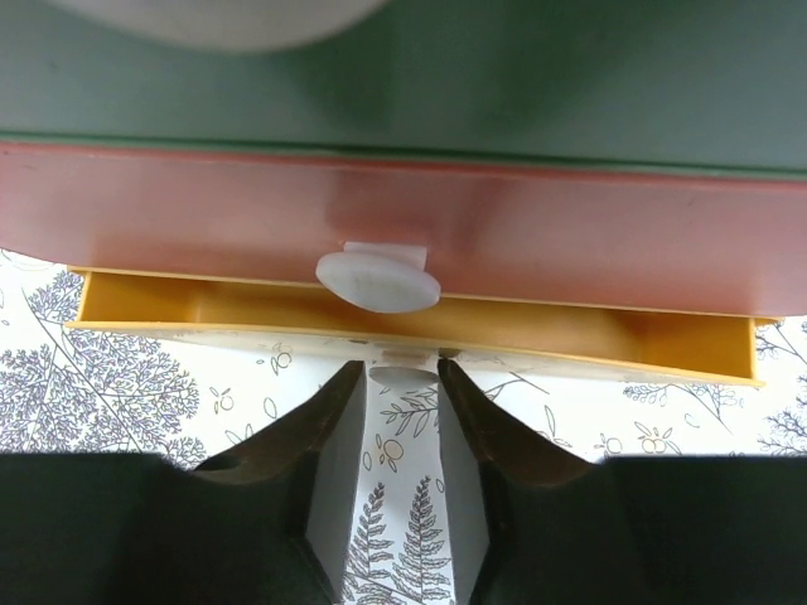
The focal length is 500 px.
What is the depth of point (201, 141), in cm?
7.1
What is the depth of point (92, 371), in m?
0.204
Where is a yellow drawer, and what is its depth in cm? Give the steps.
Pixel: (119, 301)
Endpoints: (81, 304), (754, 354)
Span in the image = sqrt((754 - 81)^2 + (354 - 304)^2) = 675 px
True span: about 19.1 cm
Depth = focal length * true span / span in the image = 500 * 19.1 / 675 = 14.1 cm
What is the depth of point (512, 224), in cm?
8.5
